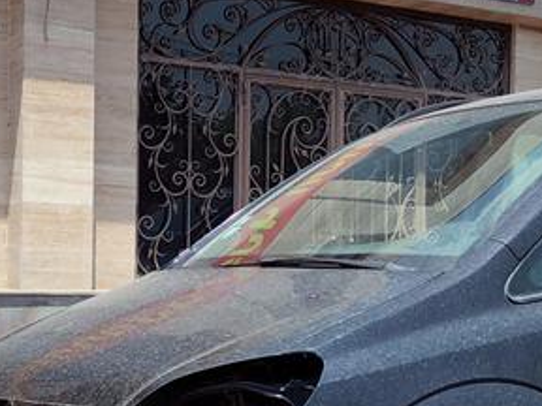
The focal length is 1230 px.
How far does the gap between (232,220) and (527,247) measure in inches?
57.7

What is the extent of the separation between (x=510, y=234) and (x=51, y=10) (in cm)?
727

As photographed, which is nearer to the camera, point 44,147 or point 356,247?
point 356,247

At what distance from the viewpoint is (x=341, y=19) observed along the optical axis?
482 inches

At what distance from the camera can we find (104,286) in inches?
419

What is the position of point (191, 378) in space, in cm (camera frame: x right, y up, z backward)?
(-21, -46, -319)

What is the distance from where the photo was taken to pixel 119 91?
10.8m

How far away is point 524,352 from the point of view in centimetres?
335

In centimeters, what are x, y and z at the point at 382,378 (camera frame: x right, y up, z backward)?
(29, -45, -311)

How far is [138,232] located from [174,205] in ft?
1.51

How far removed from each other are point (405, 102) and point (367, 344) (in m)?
9.66

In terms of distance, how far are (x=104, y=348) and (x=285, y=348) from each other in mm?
586

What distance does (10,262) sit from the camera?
1021 centimetres

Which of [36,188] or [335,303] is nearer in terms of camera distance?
[335,303]

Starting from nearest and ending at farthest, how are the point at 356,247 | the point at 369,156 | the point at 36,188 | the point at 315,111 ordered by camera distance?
the point at 356,247, the point at 369,156, the point at 36,188, the point at 315,111

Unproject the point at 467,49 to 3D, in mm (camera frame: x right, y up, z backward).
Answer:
(2082, 1615, -13129)

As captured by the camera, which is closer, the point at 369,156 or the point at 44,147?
the point at 369,156

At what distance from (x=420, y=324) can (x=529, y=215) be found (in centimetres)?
58

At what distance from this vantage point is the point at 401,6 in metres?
12.5

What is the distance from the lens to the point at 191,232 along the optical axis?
11336 mm

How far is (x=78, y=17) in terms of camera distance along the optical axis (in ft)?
33.9

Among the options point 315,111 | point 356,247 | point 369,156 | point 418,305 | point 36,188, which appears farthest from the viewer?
point 315,111

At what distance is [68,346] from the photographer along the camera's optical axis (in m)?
3.53
